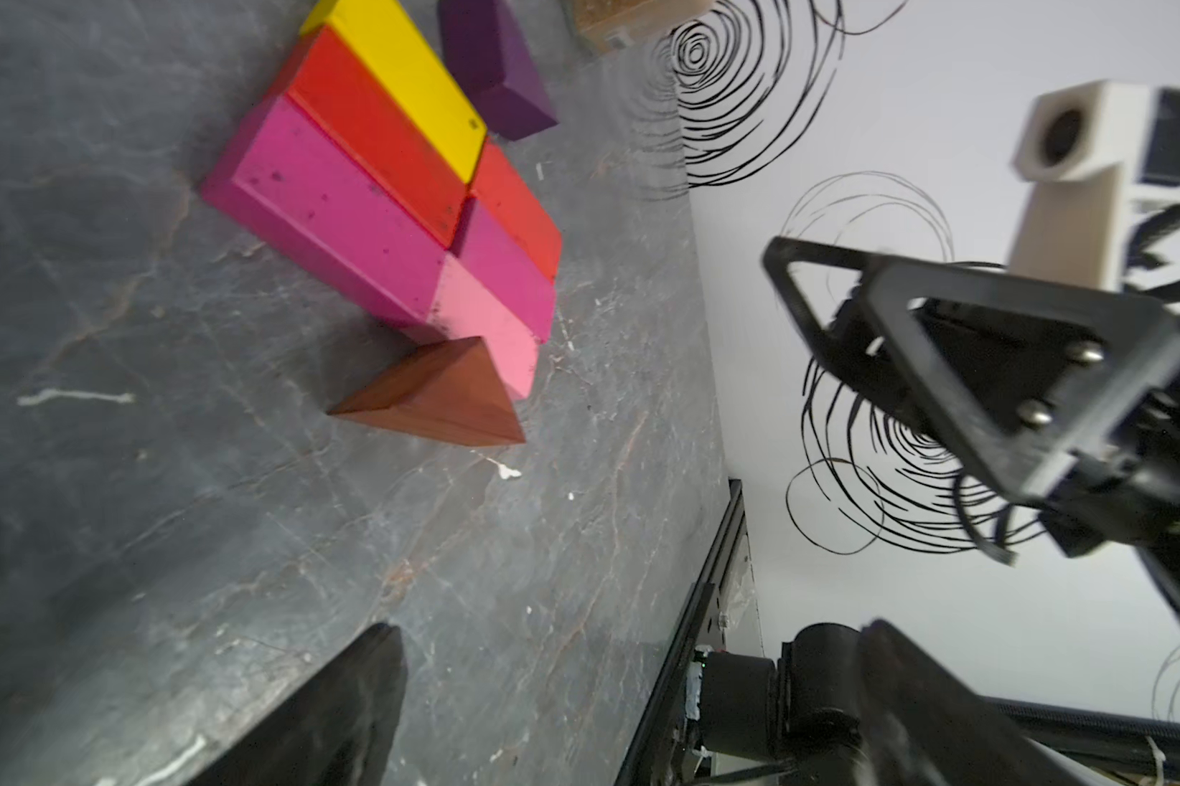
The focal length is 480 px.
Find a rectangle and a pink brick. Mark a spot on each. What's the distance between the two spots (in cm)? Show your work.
Rectangle: pixel (326, 79), depth: about 13.3 cm
Pink brick: pixel (288, 186), depth: about 12.0 cm
Offset in the image plane: about 3.3 cm
Depth offset = 13.3 - 12.0 = 1.3 cm
Distance = sqrt(offset in the image plane^2 + depth offset^2) = sqrt(3.3^2 + 1.3^2) = 3.5 cm
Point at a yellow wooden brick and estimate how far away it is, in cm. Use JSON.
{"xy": [359, 7], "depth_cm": 14.5}
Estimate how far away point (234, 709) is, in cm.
11.2
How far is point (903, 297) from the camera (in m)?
0.148
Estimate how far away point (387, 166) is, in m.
0.149
